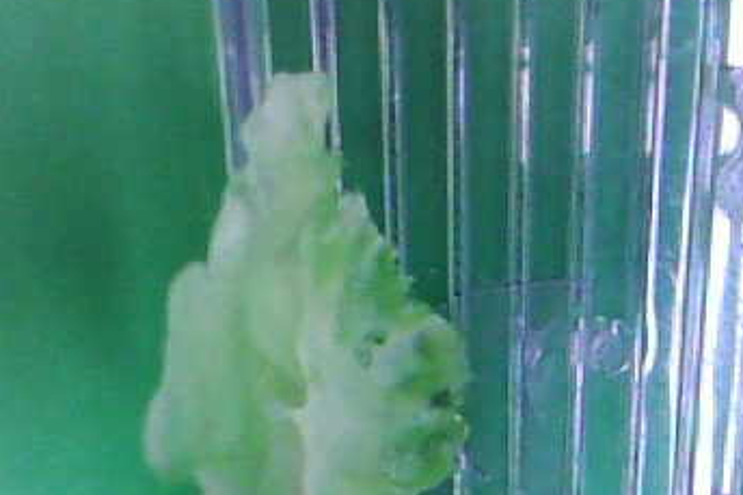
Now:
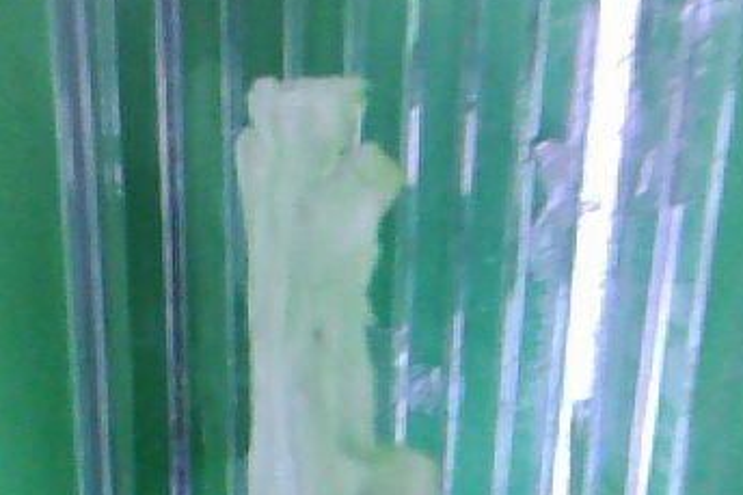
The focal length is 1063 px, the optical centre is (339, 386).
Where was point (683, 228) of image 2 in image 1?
out of view
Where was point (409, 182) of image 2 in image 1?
[583, 123]
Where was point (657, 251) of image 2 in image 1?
out of view
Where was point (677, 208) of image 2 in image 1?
out of view
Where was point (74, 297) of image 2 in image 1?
hidden
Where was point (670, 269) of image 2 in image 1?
out of view
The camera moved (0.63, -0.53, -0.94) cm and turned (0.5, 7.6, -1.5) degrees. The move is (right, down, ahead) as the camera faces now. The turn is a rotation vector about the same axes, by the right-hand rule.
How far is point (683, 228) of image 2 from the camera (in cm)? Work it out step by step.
Match in image 1: out of view, so can't triangulate
Estimated depth ≈ 21.7 cm
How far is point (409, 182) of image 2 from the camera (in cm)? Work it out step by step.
Match in image 1: (583, 123)
Lens distortion: small
Corrected for the turn = (583, 123) rotated by (-0.5, -7.6, 1.5) degrees = (444, 143)
Shift in y = 143 − 182 = -39 px
Pixels from centre = 143 − 386 = -243 px
Depth = (focal length × move down − pixels from centre × move ahead) / shift = (1063 × (-0.53) − (-243) × (-0.94)) / (-39) = (-563.39 − 228.42) / (-39) = -791.81 / (-39) = 20.3 cm
